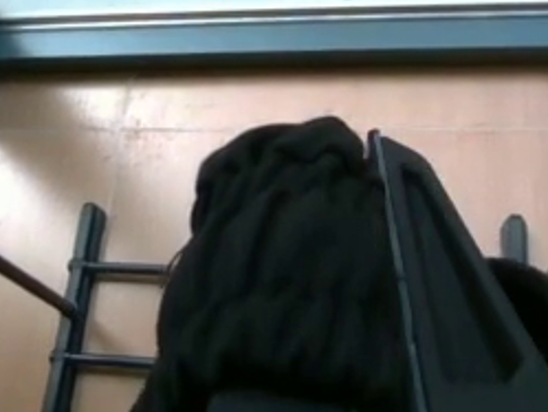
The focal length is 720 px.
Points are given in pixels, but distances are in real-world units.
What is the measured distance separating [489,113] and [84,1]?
32.38 inches

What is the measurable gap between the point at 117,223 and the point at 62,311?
0.637 ft

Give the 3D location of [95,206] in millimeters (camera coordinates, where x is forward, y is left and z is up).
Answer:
(1319, 325, 0)

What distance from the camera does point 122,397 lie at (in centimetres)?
120.4

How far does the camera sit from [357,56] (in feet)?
4.38

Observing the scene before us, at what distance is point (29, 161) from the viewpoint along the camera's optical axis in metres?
1.42

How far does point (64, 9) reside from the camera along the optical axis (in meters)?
1.46

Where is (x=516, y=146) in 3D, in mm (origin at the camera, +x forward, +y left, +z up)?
(1254, -431, 105)

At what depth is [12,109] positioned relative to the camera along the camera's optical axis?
1.47 m

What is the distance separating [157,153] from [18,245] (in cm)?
30.8

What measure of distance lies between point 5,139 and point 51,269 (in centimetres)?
30.9

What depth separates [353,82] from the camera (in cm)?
135.8

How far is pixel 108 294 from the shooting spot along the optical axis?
4.193 feet

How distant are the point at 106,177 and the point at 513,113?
0.77 metres

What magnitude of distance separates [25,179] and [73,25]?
0.33 m

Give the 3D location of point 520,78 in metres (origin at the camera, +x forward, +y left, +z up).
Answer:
(1.304, -0.458, 0.237)

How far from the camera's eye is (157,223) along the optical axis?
4.314 ft

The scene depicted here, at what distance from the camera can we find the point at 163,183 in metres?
1.34
